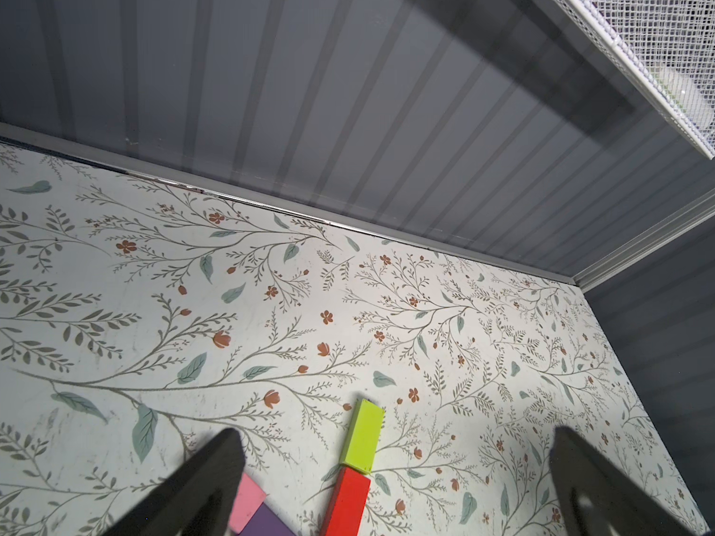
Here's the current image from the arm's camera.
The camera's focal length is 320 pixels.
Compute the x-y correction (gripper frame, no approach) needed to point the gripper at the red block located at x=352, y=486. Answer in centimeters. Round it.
Go 4 cm left and 22 cm down.
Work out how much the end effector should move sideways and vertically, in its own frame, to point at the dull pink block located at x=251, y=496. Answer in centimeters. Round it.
Go 11 cm left and 18 cm down.
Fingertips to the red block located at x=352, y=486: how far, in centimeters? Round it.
Distance is 25 cm.
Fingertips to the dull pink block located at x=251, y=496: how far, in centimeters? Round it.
Distance is 23 cm.
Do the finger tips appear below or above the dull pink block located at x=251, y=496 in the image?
The finger tips appear above the dull pink block located at x=251, y=496 in the image.
